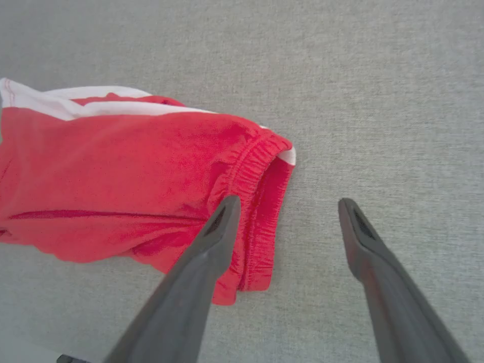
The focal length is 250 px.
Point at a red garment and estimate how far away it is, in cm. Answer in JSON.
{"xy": [114, 170], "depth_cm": 18.7}
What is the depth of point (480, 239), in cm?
14.1
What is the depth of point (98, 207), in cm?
19.0
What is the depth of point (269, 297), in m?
0.17
